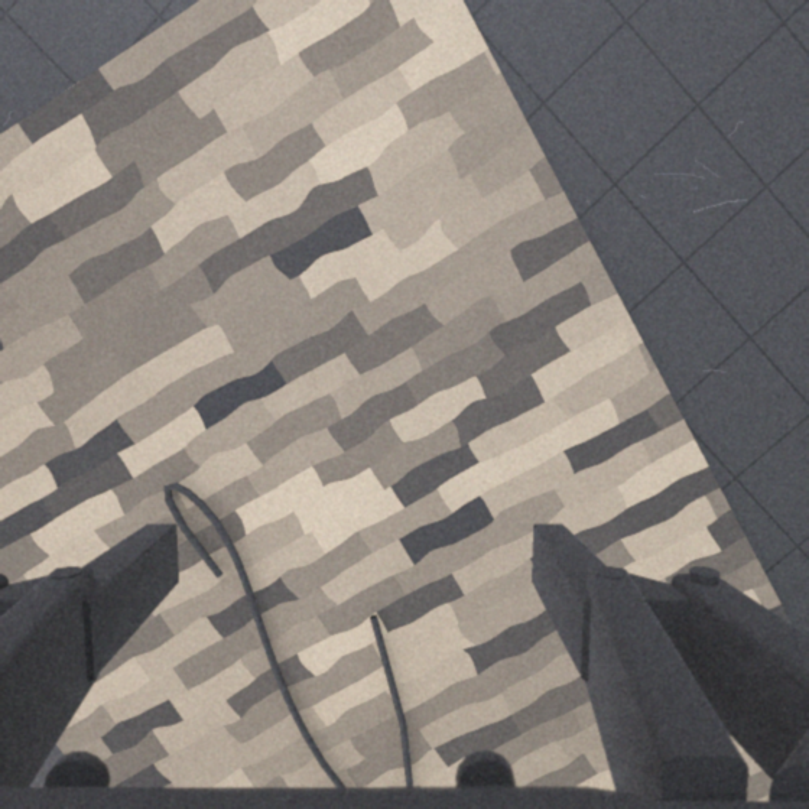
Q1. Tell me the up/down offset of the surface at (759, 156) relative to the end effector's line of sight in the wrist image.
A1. About 10.5 cm up.

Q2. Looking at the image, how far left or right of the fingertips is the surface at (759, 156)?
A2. Roughly 13.1 cm to the right.

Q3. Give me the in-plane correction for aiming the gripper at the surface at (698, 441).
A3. 11.8 cm to the right and 0.7 cm up should do it.

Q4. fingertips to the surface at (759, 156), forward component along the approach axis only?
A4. Looks like 9.3 cm.

